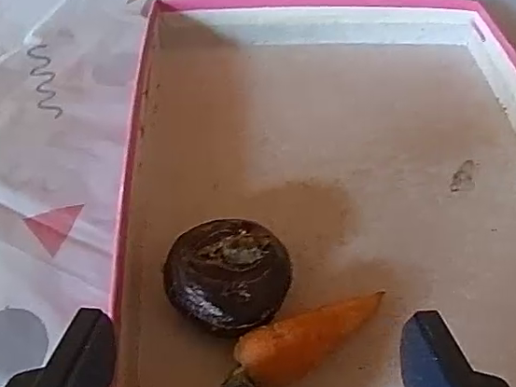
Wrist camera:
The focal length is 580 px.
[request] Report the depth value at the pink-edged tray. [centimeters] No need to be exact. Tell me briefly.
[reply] 27 centimetres, roughly.
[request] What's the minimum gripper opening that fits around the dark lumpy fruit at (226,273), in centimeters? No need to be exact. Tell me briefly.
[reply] About 4 centimetres across.
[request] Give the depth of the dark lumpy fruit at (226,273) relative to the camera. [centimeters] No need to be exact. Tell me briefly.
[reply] I'd estimate 18 centimetres.
